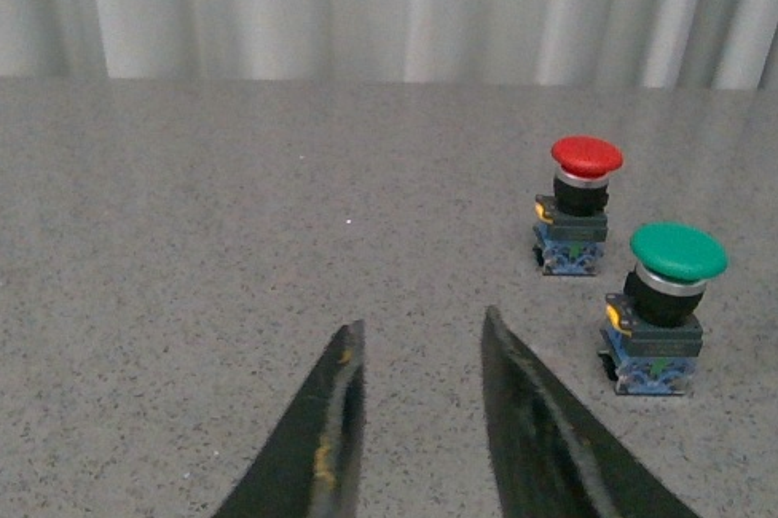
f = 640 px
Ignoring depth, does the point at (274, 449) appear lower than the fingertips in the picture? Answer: yes
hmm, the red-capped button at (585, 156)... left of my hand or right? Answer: right
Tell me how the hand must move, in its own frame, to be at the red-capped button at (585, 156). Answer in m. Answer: right by 0.116, down by 0.080, forward by 0.229
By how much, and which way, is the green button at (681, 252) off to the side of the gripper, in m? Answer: right by 0.126
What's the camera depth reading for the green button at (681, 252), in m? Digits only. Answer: 0.261
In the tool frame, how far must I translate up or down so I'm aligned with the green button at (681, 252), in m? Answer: down by 0.079
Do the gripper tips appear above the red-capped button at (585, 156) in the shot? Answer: no
